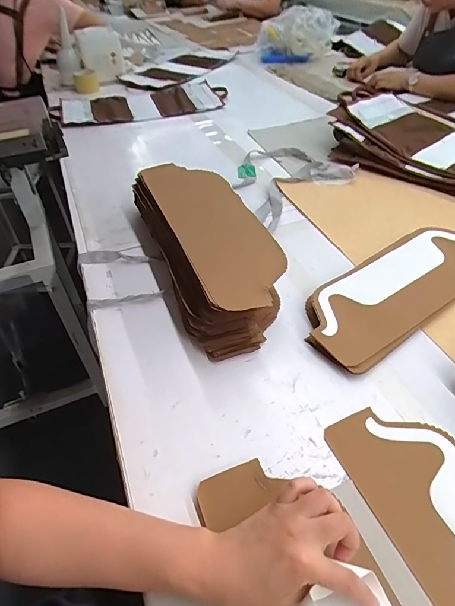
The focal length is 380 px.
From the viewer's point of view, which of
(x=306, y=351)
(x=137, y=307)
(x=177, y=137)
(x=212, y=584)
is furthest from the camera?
(x=177, y=137)

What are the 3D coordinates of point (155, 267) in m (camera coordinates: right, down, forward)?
(-0.125, -0.063, 0.669)

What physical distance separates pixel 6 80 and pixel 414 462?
1.800 metres

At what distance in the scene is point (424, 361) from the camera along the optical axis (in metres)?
0.527

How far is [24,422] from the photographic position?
1.121 m

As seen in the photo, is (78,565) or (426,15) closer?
(78,565)

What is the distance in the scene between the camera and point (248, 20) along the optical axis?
237.6cm

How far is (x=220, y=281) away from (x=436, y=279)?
35.9 centimetres

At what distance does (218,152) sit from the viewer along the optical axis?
1.369m

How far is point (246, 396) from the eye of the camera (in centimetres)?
50.0

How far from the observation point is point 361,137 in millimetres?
949

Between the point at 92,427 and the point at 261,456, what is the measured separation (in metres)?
0.884

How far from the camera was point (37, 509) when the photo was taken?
0.352 m

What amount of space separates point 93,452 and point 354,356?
3.170 feet

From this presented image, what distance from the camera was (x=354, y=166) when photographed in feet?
3.039

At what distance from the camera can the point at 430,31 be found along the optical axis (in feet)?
4.276

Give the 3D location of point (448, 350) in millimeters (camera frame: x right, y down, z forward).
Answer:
(312, 67, 541)

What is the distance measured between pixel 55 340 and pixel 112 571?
0.953 m

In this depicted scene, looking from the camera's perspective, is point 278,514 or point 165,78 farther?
point 165,78

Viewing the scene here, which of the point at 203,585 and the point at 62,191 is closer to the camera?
the point at 203,585

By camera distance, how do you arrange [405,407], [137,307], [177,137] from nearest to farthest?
[405,407], [137,307], [177,137]

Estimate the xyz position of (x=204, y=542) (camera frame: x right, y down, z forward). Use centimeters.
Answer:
(-2.1, 21.4, 34.3)

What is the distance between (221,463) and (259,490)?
0.178 feet
